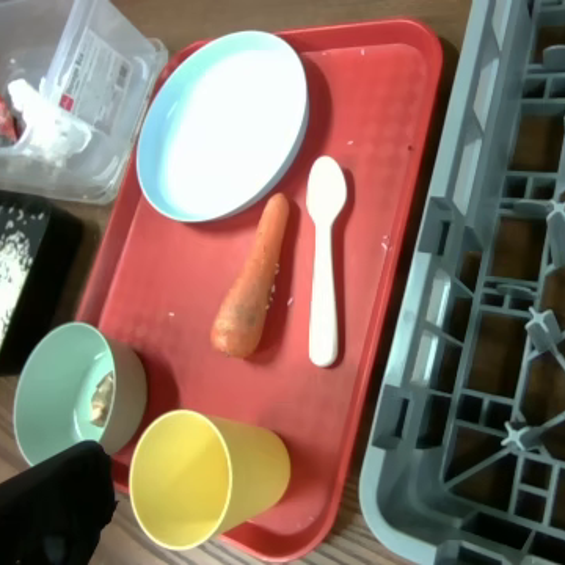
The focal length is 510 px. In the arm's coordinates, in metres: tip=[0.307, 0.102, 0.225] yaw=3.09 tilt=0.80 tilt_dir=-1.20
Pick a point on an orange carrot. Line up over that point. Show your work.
Orange carrot: at (236, 335)
Where the gripper would land: (503, 445)
Offset right in the picture ≈ -0.178 m
Offset up in the picture ≈ 0.073 m
Picture right, in the arm's axes = (cos(yaw), sin(yaw)) = (cos(3.09), sin(3.09)) = (-0.999, 0.052)
Picture up, in the arm's axes = (-sin(yaw), cos(yaw)) = (-0.052, -0.999)
Move = offset right * picture right + offset up * picture up = -0.178 * (-0.999, 0.052) + 0.073 * (-0.052, -0.999) = (0.174, -0.082) m
Goal = tip + move = (0.307, 0.102) + (0.174, -0.082) = (0.481, 0.020) m
Distance to move = sqrt(0.174^2 + (-0.082)^2) = 0.192 m
Lined up before the move (within 0.02 m)? 0.192 >= 0.02, so no
